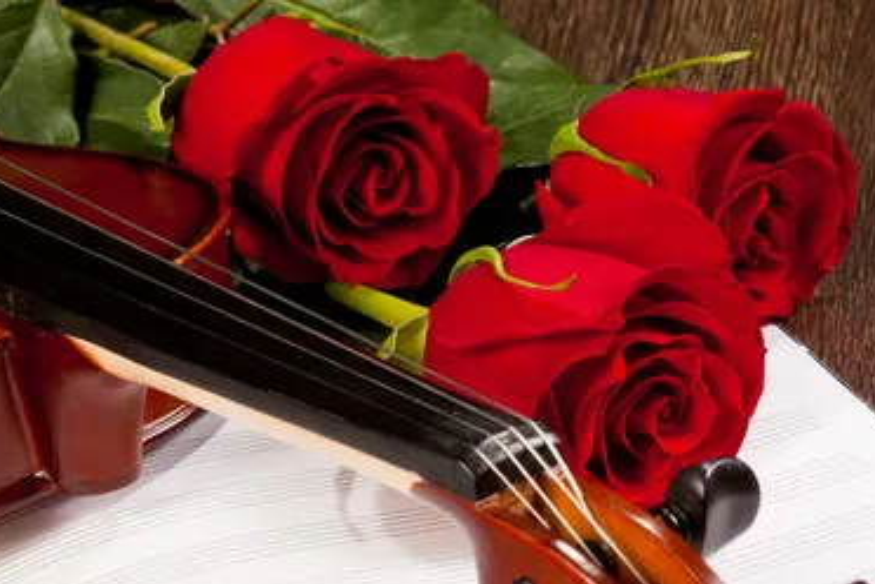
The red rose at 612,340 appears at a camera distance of 62.7 centimeters.
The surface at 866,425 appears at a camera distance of 71.5 centimeters.
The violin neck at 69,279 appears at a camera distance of 64.4 centimeters.
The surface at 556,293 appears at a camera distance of 63.7 centimeters.
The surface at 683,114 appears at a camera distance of 68.7 centimeters.
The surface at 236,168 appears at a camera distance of 69.5 centimeters.
